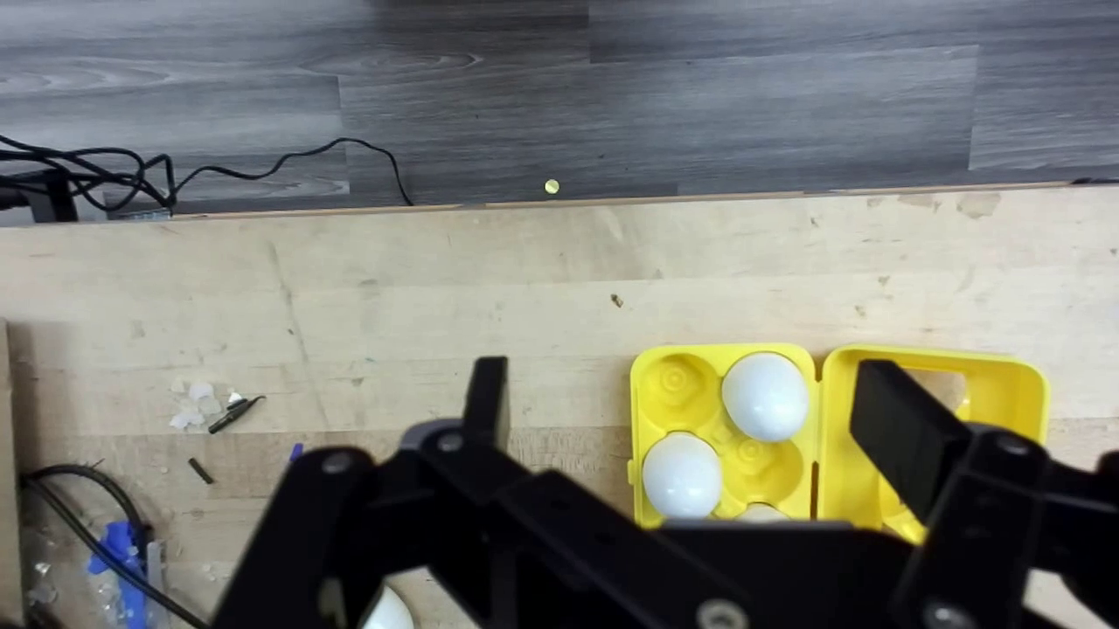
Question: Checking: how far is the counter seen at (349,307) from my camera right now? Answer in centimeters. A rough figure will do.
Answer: Around 39 centimeters.

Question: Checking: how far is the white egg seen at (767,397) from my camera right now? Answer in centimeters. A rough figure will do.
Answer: Around 34 centimeters.

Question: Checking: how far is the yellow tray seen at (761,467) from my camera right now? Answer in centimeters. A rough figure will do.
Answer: Around 38 centimeters.

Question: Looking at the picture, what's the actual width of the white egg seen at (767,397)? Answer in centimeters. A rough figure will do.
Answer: Around 4 centimeters.

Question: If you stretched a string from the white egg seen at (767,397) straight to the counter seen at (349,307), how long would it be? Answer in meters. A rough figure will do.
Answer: Around 0.25 meters.

